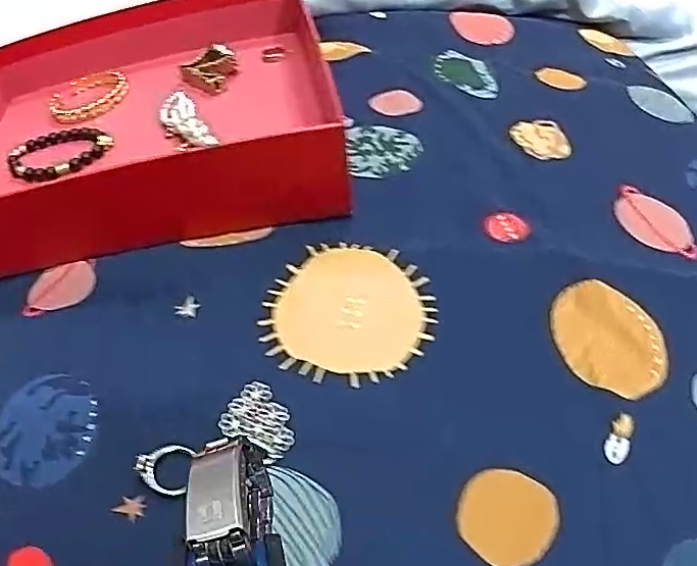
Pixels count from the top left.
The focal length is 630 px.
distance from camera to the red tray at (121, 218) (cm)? 27.6
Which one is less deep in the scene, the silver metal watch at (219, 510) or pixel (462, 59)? silver metal watch at (219, 510)
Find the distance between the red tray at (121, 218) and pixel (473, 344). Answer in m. 0.163
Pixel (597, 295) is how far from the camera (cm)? 25.9
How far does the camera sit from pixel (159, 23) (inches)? 17.1
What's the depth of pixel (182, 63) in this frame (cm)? 44.0
